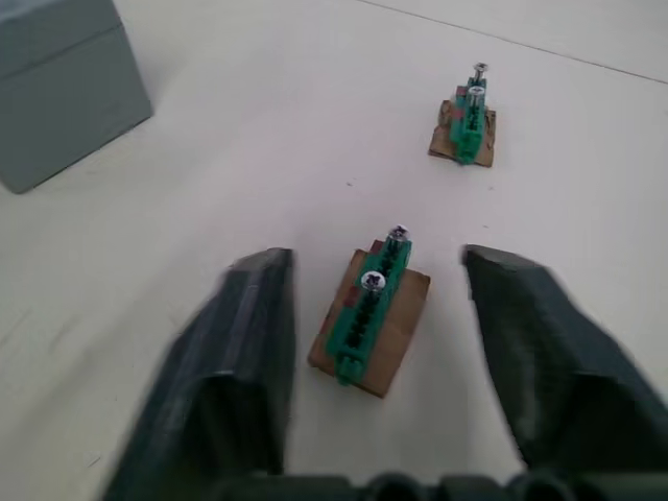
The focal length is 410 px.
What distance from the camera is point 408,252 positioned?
0.118 m

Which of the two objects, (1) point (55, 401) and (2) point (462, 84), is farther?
(2) point (462, 84)

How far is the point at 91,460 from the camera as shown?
100 mm

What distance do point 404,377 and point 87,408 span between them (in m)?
0.085

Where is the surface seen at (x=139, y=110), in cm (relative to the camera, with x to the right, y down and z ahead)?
(-8.4, -5.9, 17.6)

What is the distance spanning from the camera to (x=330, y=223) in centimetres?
14.5

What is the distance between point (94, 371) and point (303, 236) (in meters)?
0.073

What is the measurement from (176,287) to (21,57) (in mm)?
89

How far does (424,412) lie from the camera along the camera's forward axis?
0.344 ft

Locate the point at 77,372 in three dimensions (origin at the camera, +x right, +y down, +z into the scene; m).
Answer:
(-0.071, 0.035, 0.113)

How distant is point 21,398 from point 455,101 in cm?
18.7

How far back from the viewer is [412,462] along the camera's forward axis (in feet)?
0.322

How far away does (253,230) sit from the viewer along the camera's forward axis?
0.469 ft

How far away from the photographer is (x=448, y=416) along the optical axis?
0.104 m

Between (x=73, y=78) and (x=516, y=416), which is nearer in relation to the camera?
(x=516, y=416)

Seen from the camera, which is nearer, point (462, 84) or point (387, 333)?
point (387, 333)

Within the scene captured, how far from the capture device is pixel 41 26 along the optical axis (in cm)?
13.0
